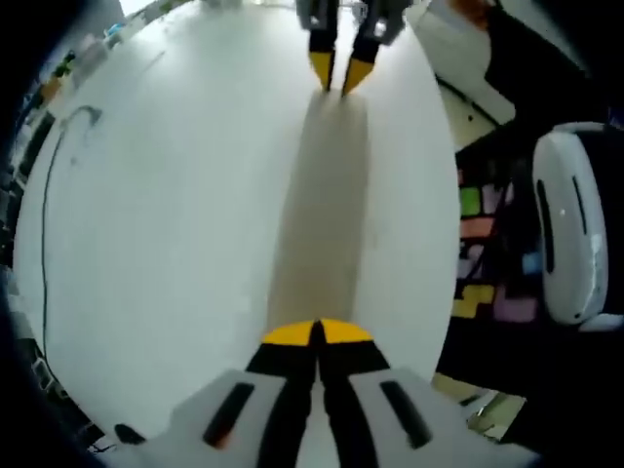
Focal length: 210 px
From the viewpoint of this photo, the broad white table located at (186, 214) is 14.9 cm away.
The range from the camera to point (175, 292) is 13.2 cm.
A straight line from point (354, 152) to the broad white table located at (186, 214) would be 15.1 cm long.
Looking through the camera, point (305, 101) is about 19.6 cm away.
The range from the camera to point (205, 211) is 15.3 cm.
